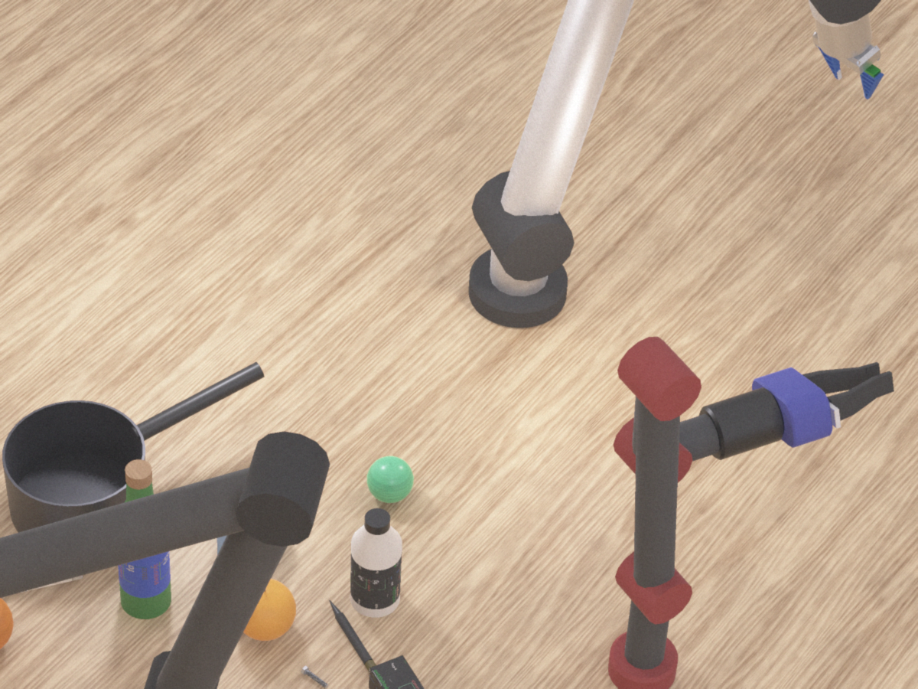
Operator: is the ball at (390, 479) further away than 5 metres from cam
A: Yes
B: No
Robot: B
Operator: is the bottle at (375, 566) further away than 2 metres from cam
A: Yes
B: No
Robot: A
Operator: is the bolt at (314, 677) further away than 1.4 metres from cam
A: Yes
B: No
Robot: A
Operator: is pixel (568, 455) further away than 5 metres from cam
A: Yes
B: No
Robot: B
